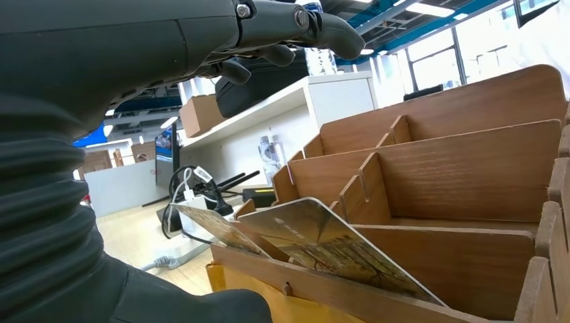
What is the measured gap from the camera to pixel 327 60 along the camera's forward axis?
0.631m

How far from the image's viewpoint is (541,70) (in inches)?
6.36

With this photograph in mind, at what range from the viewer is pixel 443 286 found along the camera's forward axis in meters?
0.116

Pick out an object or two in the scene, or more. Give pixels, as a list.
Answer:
- printed room key card [322,246]

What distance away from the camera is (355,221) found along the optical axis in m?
0.182
